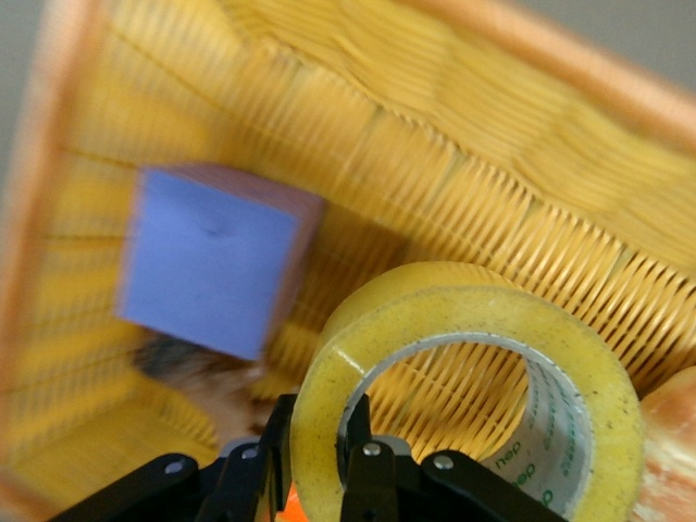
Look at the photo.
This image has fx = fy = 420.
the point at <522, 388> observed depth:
21.1 centimeters
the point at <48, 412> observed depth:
21.1 centimeters
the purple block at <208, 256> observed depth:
15.4 centimeters
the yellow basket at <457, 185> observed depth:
19.3 centimeters
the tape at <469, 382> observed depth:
21.4 centimeters
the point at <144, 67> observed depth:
16.4 centimeters
